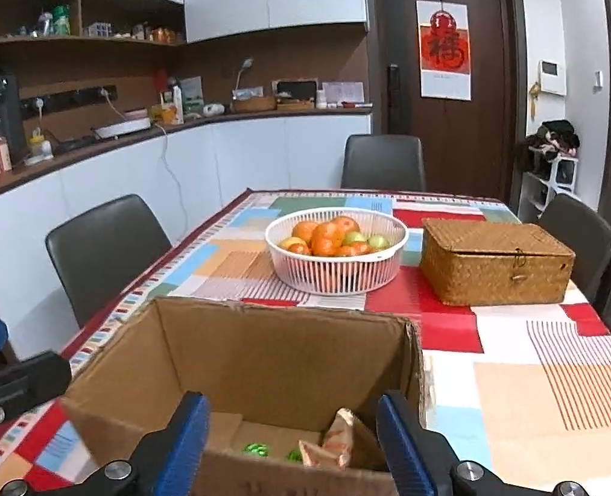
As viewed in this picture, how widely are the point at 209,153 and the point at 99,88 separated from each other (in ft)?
2.44

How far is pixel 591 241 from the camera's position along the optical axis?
63.6cm

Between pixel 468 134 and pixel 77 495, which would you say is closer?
pixel 77 495

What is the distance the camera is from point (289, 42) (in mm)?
2047

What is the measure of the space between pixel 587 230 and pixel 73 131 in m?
1.99

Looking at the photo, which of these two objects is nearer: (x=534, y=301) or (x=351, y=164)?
(x=534, y=301)

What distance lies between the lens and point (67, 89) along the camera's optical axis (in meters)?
1.40

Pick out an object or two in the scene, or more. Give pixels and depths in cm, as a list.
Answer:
- box (276, 426): 35.0 cm

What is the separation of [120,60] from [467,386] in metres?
2.21

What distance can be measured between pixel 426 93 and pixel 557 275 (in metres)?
2.00

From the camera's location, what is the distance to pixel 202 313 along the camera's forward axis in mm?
315

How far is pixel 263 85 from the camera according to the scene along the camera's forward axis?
2185 mm

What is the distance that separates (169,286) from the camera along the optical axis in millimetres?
650

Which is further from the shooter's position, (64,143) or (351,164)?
(351,164)

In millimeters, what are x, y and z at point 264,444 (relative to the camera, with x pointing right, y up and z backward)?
(-40, -192, -328)

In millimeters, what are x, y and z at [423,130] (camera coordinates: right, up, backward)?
(770, 791, -2295)

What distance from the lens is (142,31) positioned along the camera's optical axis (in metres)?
1.80

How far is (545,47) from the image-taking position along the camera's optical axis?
1.72 meters
